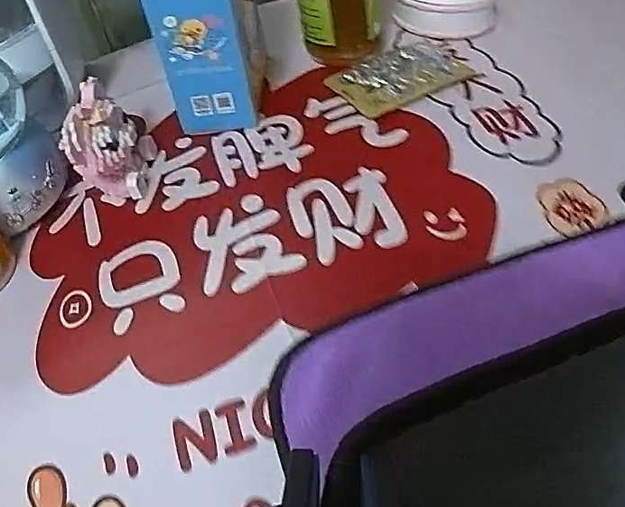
(1) What distance is the blue box near <197, 22> from the camera at, in millimeters? Tell me briefly.
Solution: Its depth is about 369 millimeters.
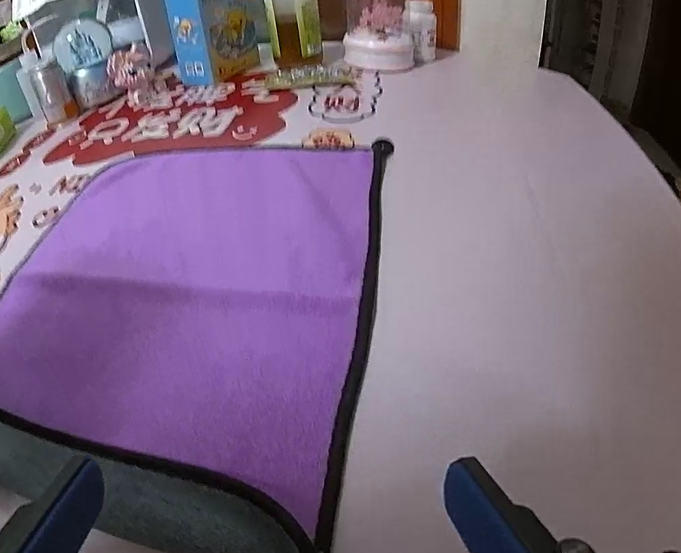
(2) What distance is the towel near <197, 293> from the camera at, in millimeters? Tell me briefly.
Solution: Its depth is about 257 millimeters.
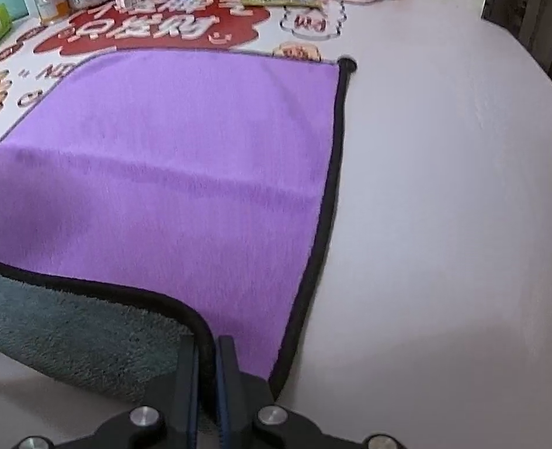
(3) What distance is point <497, 110> from the camera at, in millimeters? Tell me briefly.
Solution: Its depth is about 327 millimeters.
